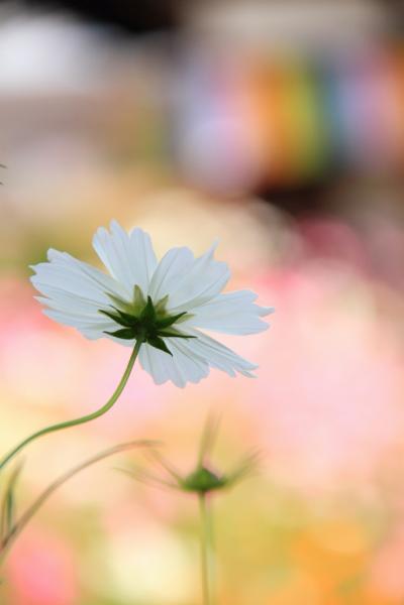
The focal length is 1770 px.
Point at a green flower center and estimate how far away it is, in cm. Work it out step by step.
Location: (144, 320)
Endpoints: (100, 309), (194, 337)
Apparent span = √((194 − 100)² + (337 − 309)²) = 98 px
Actual span ≈ 3.0 cm
Depth = focal length × actual span / apparent span = 1770 × 3.0 / 98 = 54.2 cm
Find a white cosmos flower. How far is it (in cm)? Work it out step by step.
Location: (150, 304)
Endpoints: (35, 265), (262, 330)
Apparent span = √((262 − 35)² + (330 − 265)²) = 236 px
Actual span ≈ 6.9 cm
Depth = focal length × actual span / apparent span = 1770 × 6.9 / 236 = 51.8 cm
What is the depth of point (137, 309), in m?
0.54
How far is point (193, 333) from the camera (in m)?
0.54
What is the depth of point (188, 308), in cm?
52.7
